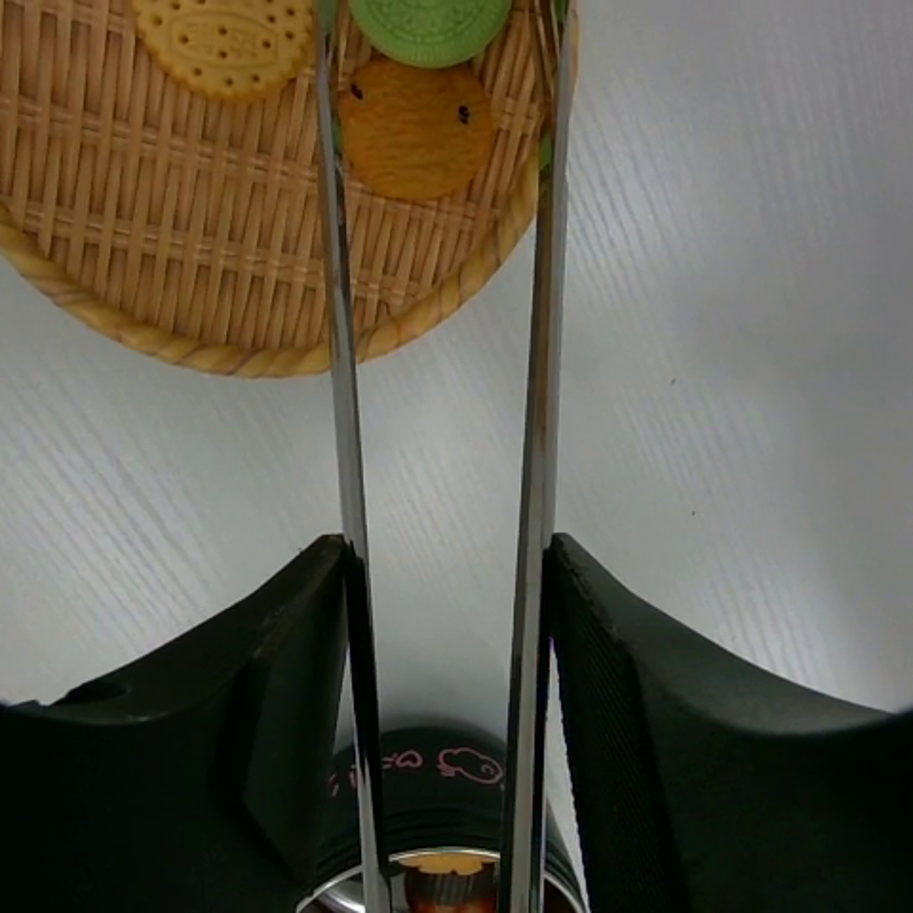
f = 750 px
If each half of the frame held a separate inventory, which half's inventory, left or right, would contain the yellow biscuit?
Answer:
Left.
If the robot shifts sideways to the camera's left, does it go away from or toward the yellow biscuit?
Answer:
Toward.
